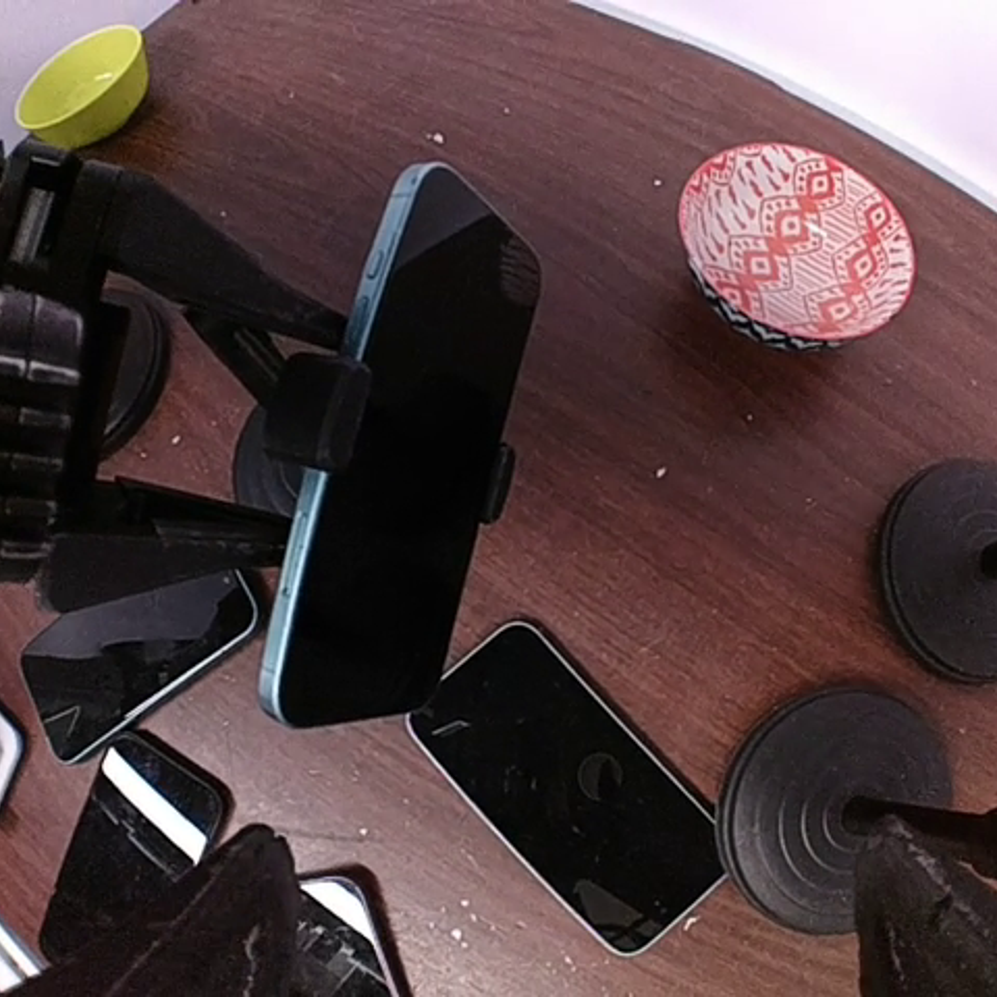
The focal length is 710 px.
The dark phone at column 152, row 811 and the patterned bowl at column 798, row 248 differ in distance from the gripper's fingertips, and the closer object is the dark phone.
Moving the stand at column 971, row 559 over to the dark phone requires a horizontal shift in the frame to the left.
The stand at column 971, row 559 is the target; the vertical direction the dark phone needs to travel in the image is up.
